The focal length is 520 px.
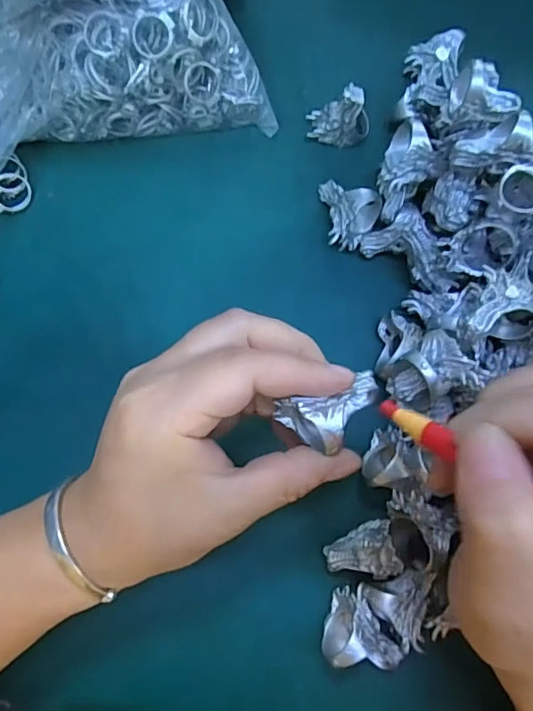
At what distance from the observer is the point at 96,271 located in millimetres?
296

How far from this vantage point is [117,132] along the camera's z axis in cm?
30.5

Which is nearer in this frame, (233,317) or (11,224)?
(233,317)

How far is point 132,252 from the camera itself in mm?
295

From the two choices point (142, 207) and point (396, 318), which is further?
point (142, 207)

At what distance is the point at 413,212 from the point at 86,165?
0.191 m

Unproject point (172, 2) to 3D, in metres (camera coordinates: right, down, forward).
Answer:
(-0.046, -0.175, 0.257)

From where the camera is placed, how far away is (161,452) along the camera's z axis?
0.570 feet

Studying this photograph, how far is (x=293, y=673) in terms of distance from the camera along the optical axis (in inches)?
9.71

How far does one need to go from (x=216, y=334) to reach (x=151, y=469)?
0.175ft

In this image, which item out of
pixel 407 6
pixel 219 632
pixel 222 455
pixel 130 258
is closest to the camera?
pixel 222 455

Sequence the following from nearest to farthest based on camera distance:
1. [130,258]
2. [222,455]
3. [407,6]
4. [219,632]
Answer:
[222,455] < [219,632] < [130,258] < [407,6]

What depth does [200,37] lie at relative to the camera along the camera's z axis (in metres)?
0.268

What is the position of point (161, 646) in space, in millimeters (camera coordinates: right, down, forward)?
(-49, 136, 243)

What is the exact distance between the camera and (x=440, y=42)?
29.9 cm

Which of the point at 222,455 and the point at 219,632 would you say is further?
the point at 219,632

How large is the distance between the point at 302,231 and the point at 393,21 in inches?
6.15

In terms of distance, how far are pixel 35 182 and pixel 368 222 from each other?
0.647 ft

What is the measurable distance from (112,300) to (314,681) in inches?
8.68

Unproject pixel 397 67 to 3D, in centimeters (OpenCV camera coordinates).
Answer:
(8.1, -17.8, 32.1)

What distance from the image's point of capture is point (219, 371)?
7.02 inches

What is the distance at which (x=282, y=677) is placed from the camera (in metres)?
0.245

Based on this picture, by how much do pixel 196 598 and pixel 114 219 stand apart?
208mm
